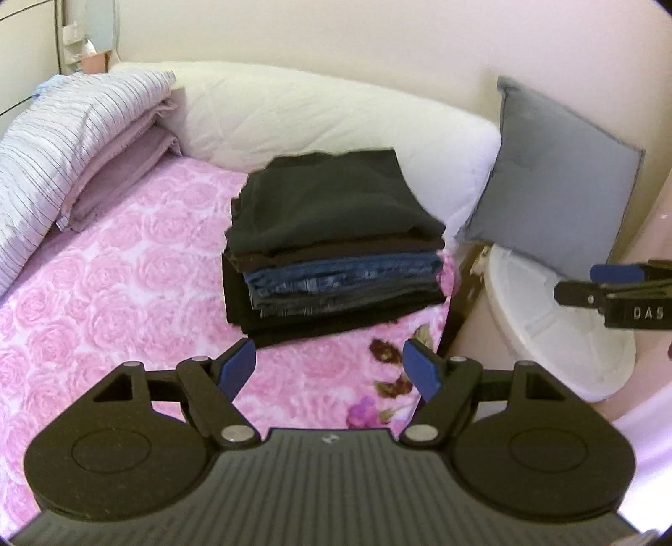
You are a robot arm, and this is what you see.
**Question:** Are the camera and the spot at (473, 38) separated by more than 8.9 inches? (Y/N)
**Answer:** Y

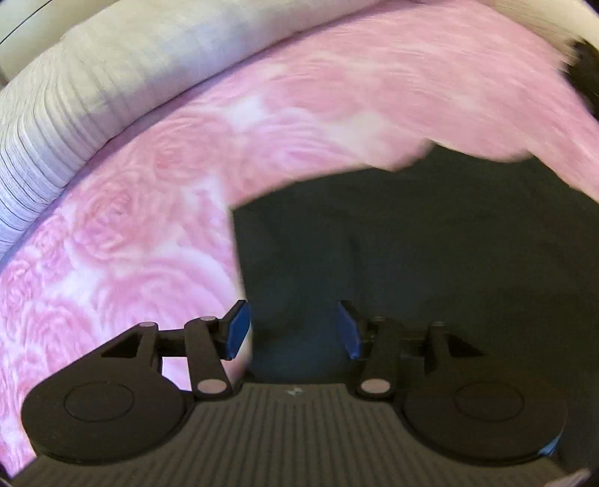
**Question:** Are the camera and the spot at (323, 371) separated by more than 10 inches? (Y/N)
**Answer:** N

